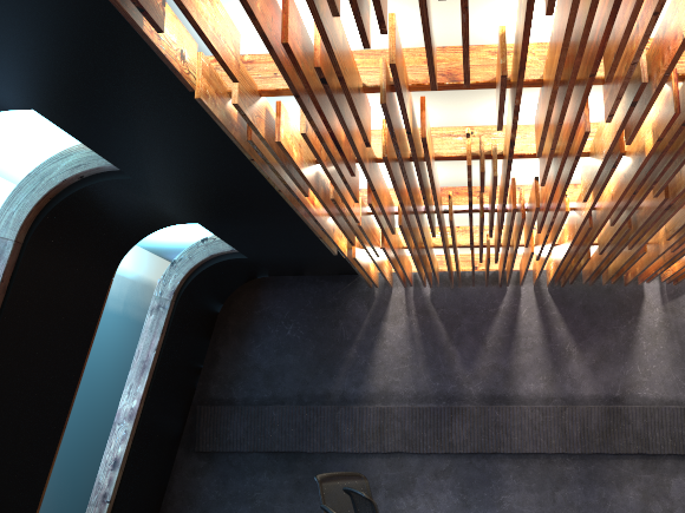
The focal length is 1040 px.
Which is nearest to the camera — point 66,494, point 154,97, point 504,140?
point 154,97

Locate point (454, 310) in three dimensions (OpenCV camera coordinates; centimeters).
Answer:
(114, 54, 1076)

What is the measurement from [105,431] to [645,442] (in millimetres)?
5494

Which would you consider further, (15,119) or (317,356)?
(317,356)

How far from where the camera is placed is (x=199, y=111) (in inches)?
191

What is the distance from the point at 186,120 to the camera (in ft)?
16.5

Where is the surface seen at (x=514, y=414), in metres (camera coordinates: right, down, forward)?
(1.70, 1.54, 10.52)

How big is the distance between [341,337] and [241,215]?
3.66m

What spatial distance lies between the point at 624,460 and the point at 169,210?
216 inches

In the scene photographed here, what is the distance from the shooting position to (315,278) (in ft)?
36.0

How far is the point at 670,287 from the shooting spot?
1052cm

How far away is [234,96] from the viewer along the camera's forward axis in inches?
169

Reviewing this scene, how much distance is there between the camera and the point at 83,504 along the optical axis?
10.6 m

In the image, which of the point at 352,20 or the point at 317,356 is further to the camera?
the point at 317,356

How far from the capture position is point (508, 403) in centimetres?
1056

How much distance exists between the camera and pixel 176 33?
3885 mm

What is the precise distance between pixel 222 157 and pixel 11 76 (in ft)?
5.25

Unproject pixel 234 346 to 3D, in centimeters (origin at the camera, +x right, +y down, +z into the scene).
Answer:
(-113, 92, 1099)

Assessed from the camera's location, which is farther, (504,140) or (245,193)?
(245,193)

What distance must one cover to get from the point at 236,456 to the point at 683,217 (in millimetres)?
5530

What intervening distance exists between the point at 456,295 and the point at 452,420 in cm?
124

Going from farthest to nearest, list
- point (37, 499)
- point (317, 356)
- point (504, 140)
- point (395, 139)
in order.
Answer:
point (317, 356), point (37, 499), point (504, 140), point (395, 139)

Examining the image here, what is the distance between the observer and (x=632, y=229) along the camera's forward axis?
7534 millimetres
